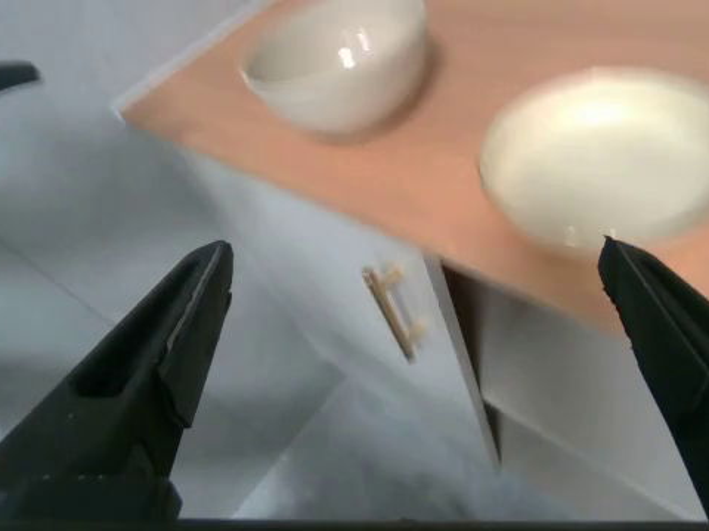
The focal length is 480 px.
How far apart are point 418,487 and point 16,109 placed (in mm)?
881

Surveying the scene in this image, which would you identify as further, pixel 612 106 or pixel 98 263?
pixel 98 263

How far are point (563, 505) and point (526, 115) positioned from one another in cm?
75.1

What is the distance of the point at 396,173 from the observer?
369mm

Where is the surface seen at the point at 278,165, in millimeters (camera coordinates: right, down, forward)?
(-67, -89, 436)

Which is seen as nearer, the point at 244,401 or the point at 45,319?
the point at 45,319

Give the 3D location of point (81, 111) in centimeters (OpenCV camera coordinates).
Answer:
(-31.7, -18.0, 57.8)

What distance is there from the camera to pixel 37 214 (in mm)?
596

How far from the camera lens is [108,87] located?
0.585m

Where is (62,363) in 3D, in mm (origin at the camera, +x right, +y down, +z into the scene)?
(-402, 136, 688)

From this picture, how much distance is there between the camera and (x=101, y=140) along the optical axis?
605mm

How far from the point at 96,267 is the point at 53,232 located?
71mm

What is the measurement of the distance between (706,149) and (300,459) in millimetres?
1010

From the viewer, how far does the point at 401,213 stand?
34.5 centimetres

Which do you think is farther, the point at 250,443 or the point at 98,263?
the point at 250,443

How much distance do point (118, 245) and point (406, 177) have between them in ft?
1.555

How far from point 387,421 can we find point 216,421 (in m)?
0.353

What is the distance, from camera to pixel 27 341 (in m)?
0.646

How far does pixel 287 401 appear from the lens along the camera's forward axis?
3.348 feet

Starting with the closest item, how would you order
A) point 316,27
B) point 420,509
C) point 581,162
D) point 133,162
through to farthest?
point 581,162, point 316,27, point 133,162, point 420,509

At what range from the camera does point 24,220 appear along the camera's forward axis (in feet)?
1.933

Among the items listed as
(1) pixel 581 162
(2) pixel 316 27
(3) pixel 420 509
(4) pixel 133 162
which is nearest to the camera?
(1) pixel 581 162

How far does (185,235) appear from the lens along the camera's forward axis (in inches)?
28.49
